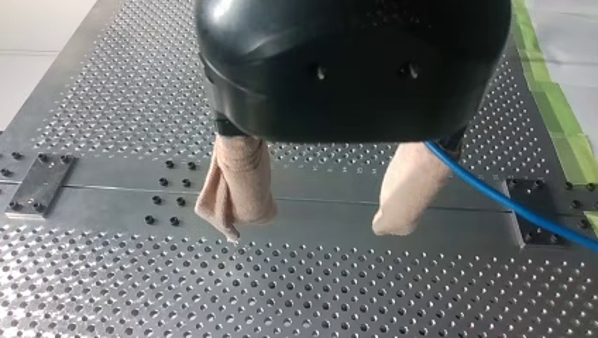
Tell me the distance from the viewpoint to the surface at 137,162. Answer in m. 0.59 m
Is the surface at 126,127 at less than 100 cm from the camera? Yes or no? yes
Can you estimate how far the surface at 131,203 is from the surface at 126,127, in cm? 15 cm
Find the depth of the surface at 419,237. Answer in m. 0.52 m
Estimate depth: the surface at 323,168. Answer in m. 0.59 m
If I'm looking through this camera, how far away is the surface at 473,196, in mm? 556 mm
